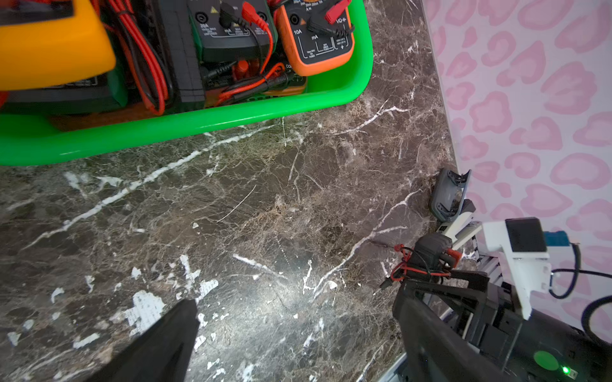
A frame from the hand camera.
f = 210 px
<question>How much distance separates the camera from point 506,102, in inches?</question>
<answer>18.8 inches</answer>
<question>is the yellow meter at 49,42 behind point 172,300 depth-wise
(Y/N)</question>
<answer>N</answer>
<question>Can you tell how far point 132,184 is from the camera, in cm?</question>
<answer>23.1 centimetres</answer>
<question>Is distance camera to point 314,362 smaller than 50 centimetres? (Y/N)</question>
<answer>Y</answer>
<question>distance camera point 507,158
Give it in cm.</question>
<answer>50.5 centimetres</answer>
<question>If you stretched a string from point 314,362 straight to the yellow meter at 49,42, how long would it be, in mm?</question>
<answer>399 millimetres</answer>
